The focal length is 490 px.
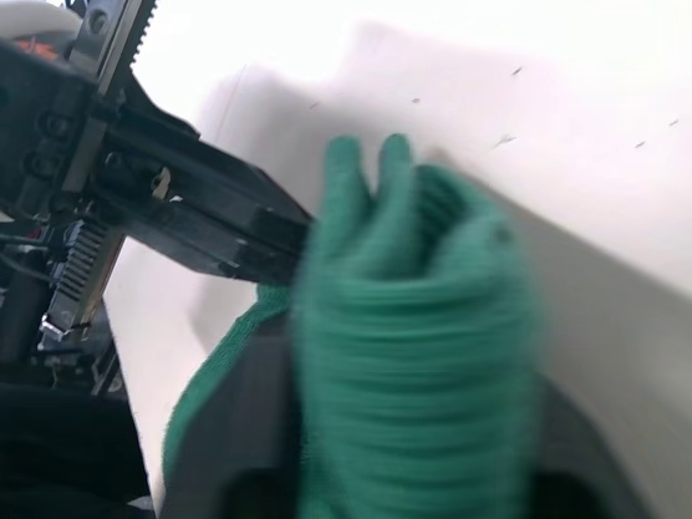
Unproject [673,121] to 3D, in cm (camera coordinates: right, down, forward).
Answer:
(6.4, -2.7, 9.6)

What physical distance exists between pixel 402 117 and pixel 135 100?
0.252ft

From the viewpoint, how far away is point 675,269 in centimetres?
8.9

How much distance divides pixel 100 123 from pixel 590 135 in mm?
112

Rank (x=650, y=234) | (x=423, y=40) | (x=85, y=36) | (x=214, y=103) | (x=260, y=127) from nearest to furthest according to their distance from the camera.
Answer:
(x=650, y=234) → (x=85, y=36) → (x=423, y=40) → (x=260, y=127) → (x=214, y=103)

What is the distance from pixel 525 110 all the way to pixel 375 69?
0.067m

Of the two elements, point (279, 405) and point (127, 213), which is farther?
point (127, 213)

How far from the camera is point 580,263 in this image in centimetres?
10.0

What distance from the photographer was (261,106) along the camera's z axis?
8.67 inches

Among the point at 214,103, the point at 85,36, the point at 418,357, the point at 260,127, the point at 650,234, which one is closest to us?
the point at 418,357

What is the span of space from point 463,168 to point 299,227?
0.046 m

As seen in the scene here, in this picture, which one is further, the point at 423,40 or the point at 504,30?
the point at 423,40

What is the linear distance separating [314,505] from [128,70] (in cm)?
11.1

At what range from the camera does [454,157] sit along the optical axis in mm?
131

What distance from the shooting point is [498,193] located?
117 millimetres

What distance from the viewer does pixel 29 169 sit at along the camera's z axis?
11.0 cm

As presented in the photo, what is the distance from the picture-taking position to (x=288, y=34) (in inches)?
8.74

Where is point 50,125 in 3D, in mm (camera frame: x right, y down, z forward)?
(-68, -31, 109)

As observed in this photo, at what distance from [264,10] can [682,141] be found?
0.213 metres

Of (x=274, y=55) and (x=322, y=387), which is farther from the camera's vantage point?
(x=274, y=55)

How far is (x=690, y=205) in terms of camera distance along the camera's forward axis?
9.0 cm

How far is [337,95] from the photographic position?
18.1 cm

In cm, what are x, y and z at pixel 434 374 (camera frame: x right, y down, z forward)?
(1.1, 1.4, 6.0)
